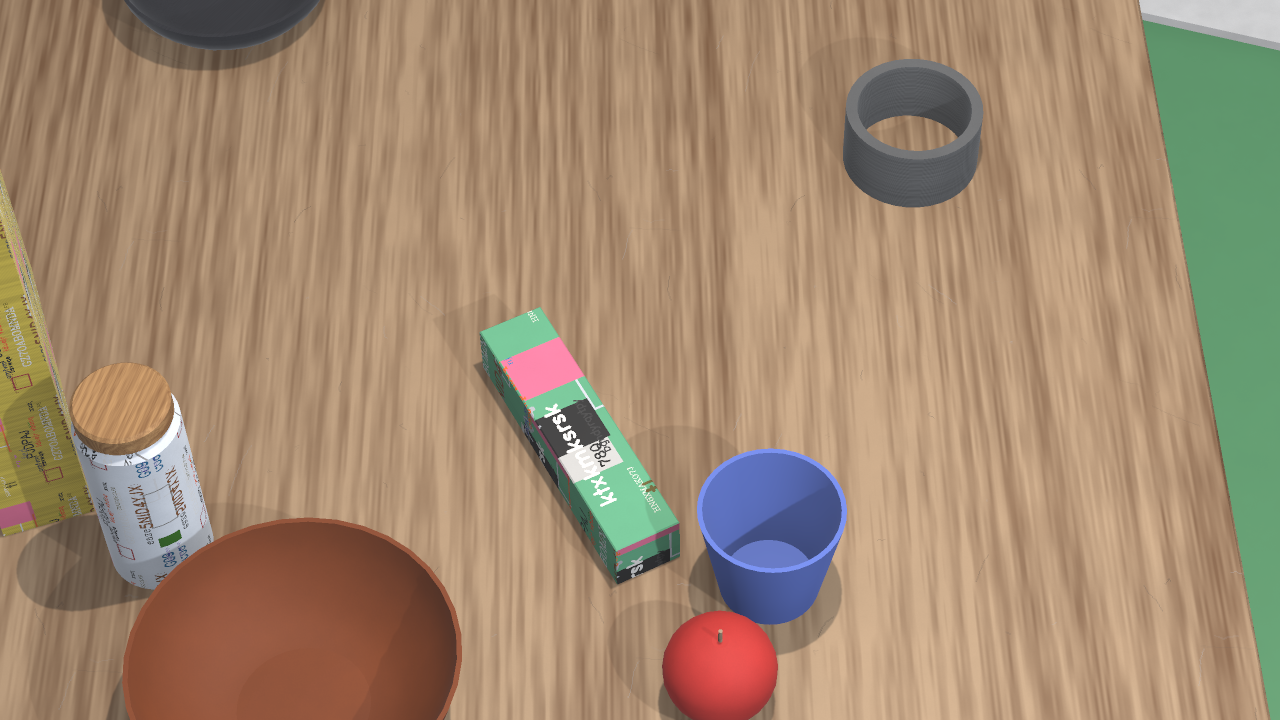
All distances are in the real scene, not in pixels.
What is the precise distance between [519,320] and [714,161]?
211 mm

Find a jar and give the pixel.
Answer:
(139, 471)

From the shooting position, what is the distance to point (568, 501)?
5.256ft

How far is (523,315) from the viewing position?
165.0cm

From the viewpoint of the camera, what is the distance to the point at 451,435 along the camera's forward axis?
164.1 centimetres

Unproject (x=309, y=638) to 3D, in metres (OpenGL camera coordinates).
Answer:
(-0.195, -0.164, -1.547)

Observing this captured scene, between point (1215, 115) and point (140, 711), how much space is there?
1646 mm

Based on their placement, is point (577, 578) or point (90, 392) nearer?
point (90, 392)

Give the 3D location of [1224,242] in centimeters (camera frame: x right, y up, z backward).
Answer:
(59.6, 12.0, -267.1)

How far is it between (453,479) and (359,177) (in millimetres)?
261

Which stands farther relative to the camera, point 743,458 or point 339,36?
point 339,36

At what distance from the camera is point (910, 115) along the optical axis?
5.904ft

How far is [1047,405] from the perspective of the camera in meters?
1.65

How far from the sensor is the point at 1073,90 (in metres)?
1.81

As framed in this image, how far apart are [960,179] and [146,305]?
54.3 centimetres

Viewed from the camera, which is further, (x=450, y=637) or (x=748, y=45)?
(x=748, y=45)

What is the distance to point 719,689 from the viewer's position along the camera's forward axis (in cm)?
146.8

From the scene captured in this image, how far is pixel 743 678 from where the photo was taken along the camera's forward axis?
1470mm
